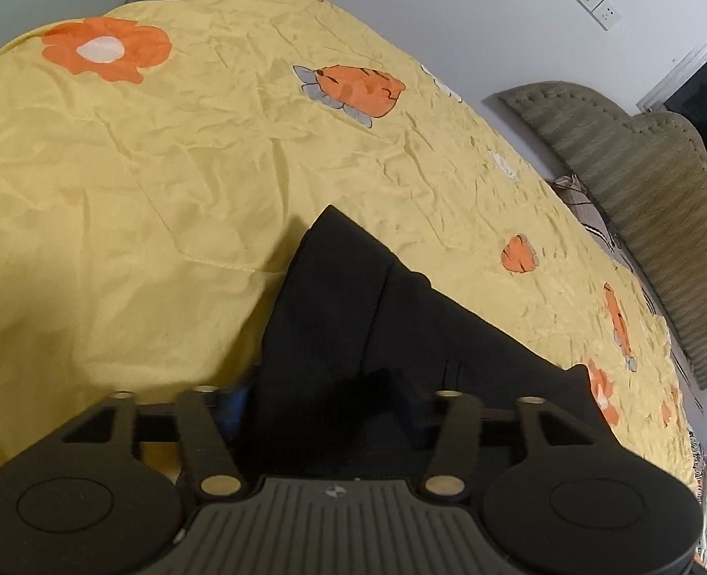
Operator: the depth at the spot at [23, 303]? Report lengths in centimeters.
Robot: 10.3cm.
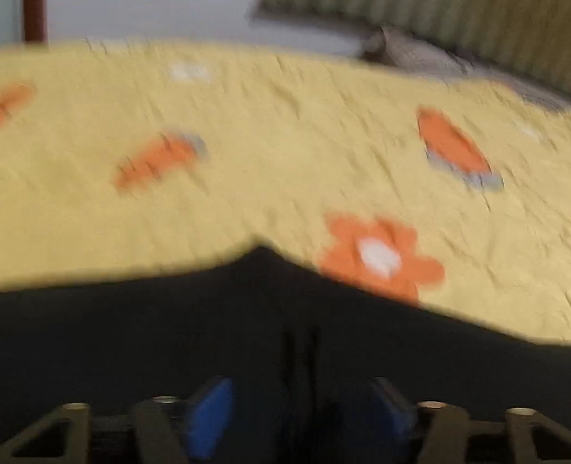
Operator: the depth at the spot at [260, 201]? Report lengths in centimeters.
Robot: 30.4cm.
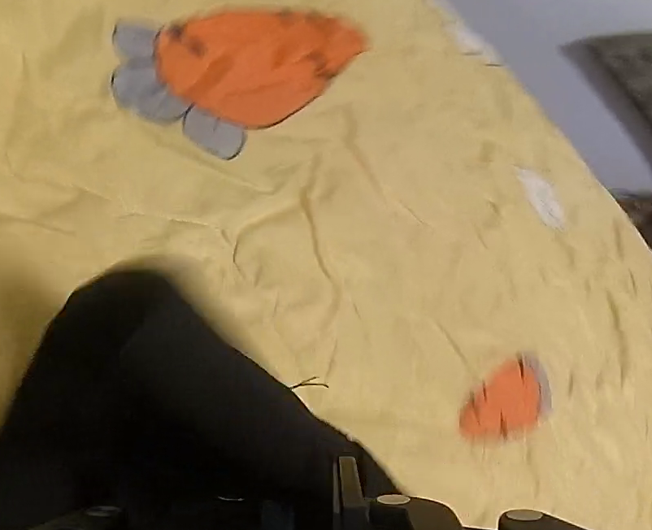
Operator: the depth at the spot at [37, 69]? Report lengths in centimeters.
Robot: 24.4cm.
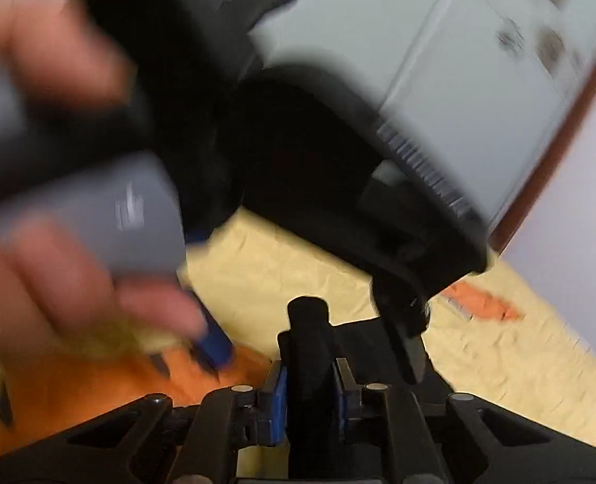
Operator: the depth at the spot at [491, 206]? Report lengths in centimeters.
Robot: 129.1cm.
